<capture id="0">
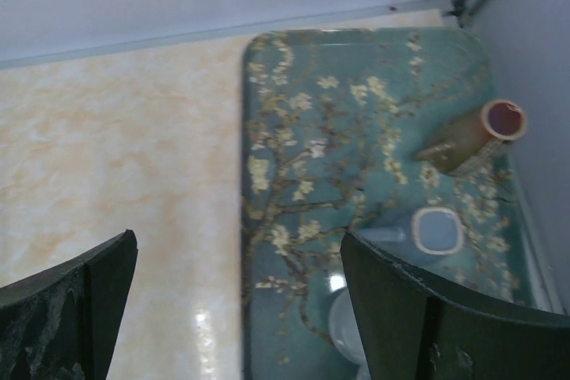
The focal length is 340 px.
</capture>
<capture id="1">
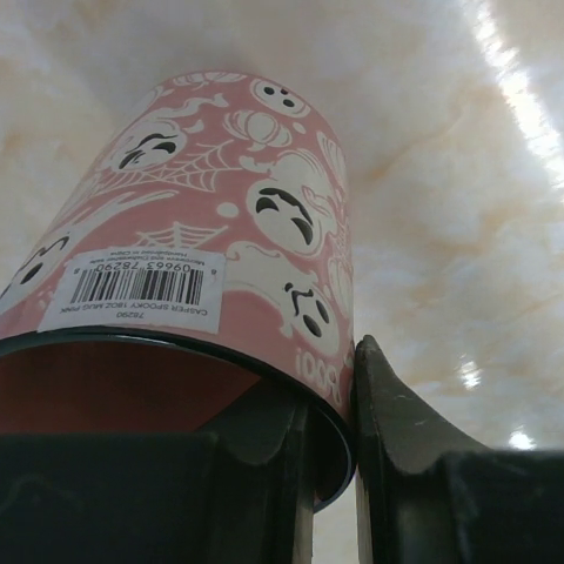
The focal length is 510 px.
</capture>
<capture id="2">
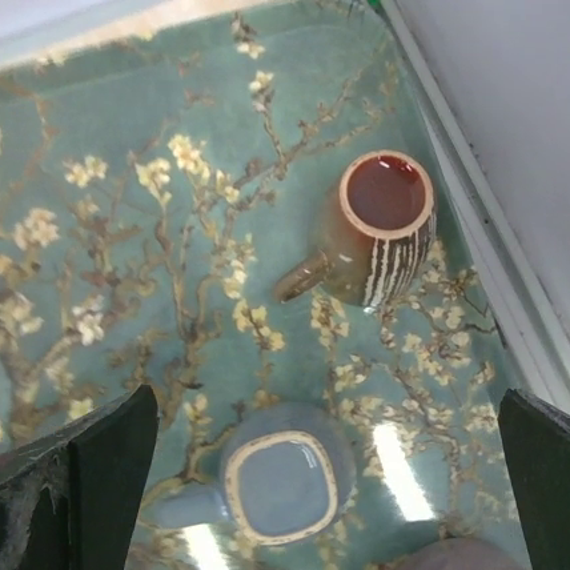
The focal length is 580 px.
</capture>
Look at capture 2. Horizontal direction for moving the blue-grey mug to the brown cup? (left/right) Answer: right
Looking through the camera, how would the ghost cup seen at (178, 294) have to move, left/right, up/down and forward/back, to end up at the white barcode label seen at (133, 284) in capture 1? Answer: left 0.8cm / up 0.2cm / back 0.0cm
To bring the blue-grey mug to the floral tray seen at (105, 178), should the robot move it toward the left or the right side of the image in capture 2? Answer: left
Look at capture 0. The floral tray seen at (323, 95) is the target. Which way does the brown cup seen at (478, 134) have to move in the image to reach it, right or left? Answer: left
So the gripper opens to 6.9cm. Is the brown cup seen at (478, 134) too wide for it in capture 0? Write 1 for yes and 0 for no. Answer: 0
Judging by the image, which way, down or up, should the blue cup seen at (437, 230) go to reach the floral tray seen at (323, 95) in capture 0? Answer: up
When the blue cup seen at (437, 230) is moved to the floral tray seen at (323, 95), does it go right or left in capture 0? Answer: left
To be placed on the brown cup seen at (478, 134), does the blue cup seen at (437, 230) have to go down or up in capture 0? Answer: up
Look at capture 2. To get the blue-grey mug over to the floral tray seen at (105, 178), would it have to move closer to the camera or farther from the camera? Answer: farther
